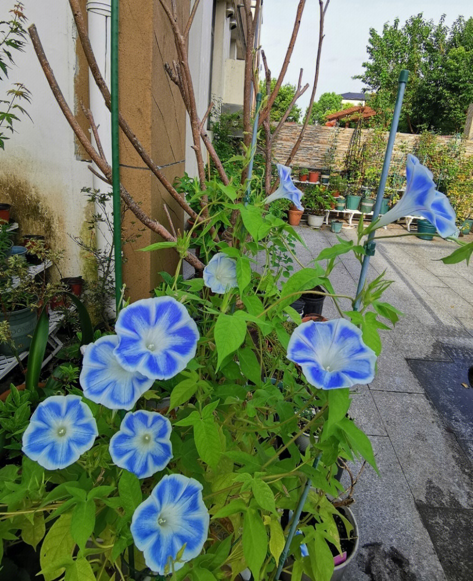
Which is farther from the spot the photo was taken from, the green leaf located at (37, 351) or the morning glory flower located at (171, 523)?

green leaf

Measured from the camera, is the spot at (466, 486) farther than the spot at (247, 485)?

Yes

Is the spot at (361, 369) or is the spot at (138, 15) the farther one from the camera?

spot at (138, 15)

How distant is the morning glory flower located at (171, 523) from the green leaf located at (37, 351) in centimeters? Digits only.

47.8

